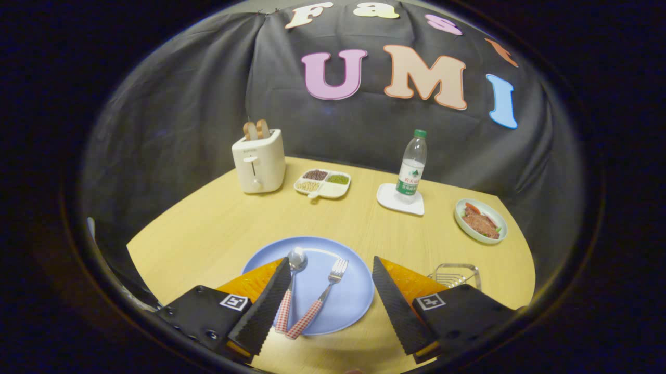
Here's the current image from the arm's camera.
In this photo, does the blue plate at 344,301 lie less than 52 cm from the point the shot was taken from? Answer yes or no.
Yes
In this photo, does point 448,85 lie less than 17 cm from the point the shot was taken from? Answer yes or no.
No
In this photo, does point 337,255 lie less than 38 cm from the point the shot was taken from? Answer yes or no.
Yes
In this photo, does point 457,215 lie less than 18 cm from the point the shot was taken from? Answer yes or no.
No
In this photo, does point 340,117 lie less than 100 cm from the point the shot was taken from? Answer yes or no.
Yes
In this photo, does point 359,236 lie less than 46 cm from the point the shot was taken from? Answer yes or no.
Yes
